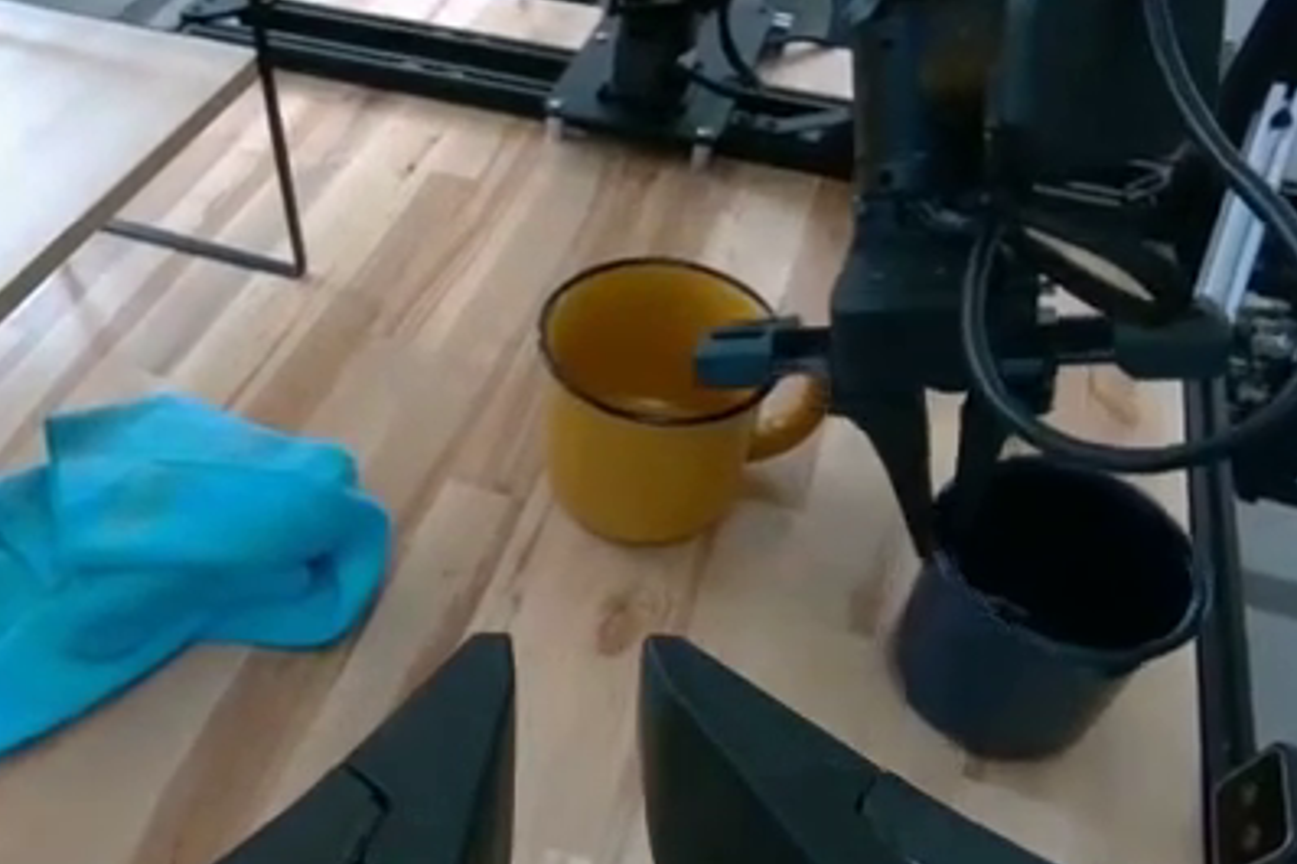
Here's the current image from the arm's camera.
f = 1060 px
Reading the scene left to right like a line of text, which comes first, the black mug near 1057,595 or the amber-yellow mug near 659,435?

The amber-yellow mug

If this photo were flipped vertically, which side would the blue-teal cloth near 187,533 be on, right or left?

Left

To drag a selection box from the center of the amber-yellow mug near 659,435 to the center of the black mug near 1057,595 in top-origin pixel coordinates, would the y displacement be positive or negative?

Positive

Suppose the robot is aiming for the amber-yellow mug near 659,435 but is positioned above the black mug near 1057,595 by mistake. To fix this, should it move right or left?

Left

